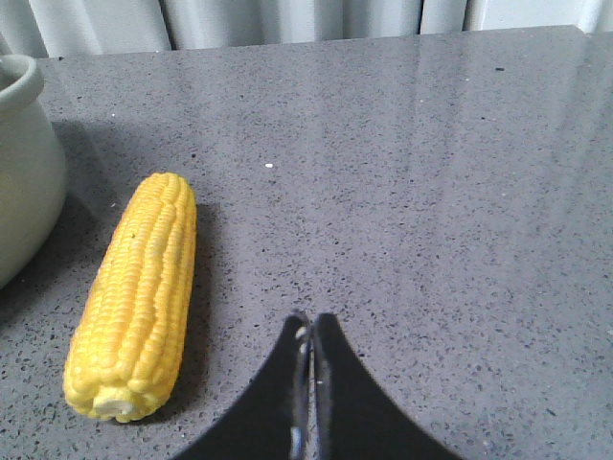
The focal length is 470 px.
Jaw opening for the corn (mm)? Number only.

48

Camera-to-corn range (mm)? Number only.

221

